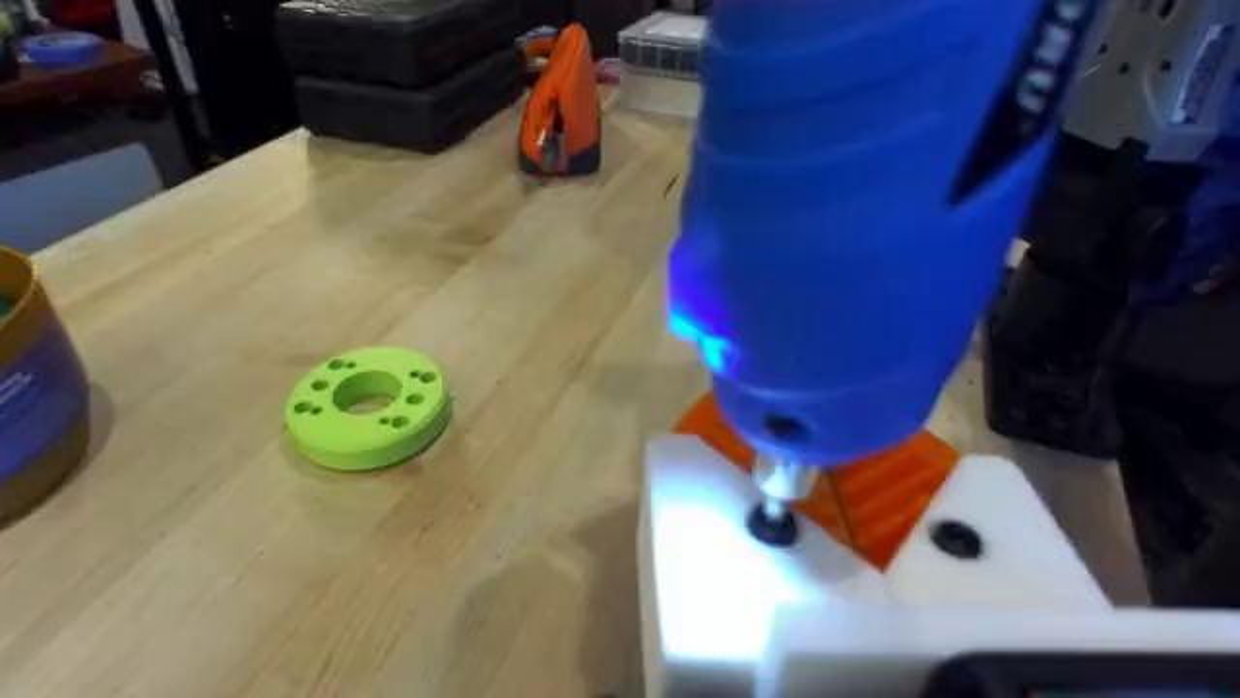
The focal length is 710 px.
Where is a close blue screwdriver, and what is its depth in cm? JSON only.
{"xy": [851, 214], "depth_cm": 7.9}
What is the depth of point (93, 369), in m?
0.443
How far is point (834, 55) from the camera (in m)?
0.072
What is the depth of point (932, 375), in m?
0.097
